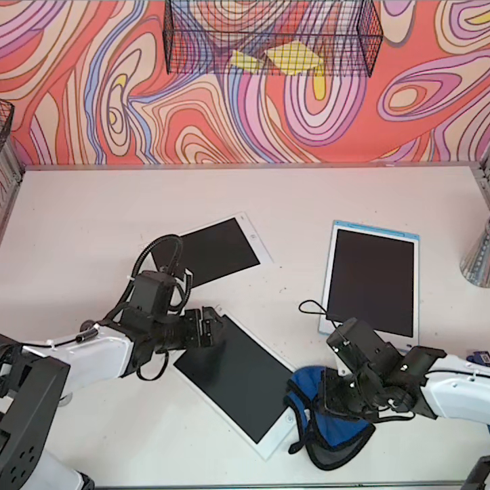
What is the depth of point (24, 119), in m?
1.160
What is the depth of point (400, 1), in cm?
97.2
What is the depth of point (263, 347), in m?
0.931
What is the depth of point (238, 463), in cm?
83.5
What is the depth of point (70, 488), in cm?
62.9
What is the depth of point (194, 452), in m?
0.830
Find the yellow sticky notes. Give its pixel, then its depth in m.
(290, 56), 0.923 m
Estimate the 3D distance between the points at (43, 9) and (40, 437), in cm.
80.1
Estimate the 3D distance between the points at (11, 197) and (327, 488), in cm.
94.6
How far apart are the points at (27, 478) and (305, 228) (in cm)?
75.8
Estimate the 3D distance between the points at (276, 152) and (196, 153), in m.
0.202
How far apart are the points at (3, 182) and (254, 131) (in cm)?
63.1
